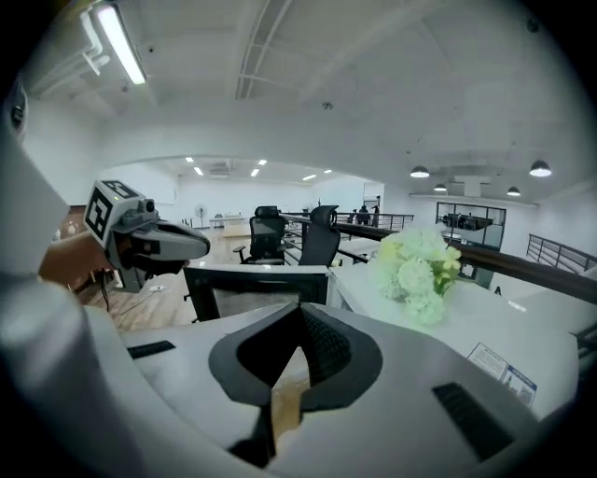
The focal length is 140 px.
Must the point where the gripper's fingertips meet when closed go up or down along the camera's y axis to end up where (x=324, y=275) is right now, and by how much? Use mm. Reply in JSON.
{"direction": "down", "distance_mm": 30}

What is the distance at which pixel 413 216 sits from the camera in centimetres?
664.2

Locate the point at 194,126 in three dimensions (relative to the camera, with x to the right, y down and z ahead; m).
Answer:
(-2.008, -2.070, 1.907)

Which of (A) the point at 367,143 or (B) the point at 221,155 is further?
(A) the point at 367,143

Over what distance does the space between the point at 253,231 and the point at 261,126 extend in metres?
2.234

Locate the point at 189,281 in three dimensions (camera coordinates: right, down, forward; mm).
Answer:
(-273, 114, 288)

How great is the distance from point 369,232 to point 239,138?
115.02 inches

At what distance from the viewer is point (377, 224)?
18.091ft

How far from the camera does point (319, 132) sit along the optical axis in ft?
9.488

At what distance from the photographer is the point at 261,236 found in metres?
1.988

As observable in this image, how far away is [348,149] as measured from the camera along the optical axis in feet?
11.211

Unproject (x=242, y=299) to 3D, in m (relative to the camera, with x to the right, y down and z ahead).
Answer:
(-0.141, 0.155, 0.311)

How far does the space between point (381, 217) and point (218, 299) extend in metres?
6.550

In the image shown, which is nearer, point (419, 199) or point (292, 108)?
point (292, 108)

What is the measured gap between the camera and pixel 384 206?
555.1 cm

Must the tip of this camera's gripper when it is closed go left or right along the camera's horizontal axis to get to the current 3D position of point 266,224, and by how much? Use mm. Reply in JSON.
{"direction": "left", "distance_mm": 477}

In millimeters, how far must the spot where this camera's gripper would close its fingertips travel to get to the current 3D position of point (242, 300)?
267

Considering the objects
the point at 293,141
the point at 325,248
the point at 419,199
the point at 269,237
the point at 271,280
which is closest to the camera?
the point at 271,280

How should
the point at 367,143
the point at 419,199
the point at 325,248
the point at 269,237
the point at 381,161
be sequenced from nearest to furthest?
the point at 325,248 → the point at 269,237 → the point at 367,143 → the point at 381,161 → the point at 419,199

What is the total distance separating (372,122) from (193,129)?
4.009 meters

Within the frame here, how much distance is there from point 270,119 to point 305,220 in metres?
2.502

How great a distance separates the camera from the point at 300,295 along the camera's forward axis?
0.300m

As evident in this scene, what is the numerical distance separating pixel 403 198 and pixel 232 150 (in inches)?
297.25

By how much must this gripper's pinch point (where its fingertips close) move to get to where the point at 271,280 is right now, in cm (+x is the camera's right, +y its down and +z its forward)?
(-5.3, 4.3, 18.3)

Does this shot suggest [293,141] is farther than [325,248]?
Yes

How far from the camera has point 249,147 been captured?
2.506 metres

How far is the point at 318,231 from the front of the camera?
1015 mm
